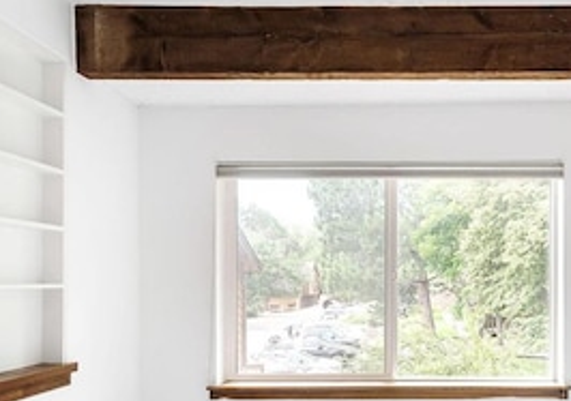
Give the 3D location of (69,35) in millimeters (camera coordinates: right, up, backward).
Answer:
(-845, 652, -3067)

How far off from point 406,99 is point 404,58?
0.56m

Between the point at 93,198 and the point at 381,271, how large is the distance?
1.42 meters

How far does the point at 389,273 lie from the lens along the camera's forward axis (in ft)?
11.2

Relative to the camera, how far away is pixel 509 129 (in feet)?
10.8

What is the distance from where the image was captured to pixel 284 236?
11.7ft

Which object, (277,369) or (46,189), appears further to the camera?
(277,369)

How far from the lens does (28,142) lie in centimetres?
287

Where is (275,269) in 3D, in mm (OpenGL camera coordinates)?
(-36, -384, -3563)

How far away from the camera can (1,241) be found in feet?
8.60

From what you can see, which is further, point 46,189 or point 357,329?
point 357,329

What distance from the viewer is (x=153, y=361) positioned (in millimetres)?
3520

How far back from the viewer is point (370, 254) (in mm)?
3452

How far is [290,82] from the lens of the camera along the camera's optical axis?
10.2ft

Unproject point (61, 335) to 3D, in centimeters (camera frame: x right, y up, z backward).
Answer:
(-88, -57, -280)

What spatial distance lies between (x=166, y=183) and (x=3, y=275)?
1158mm

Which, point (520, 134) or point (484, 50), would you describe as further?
point (520, 134)

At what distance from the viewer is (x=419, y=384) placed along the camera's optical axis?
10.5ft

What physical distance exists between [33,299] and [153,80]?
3.46ft

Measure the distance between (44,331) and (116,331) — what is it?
1.64ft

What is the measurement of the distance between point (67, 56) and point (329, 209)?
136 cm
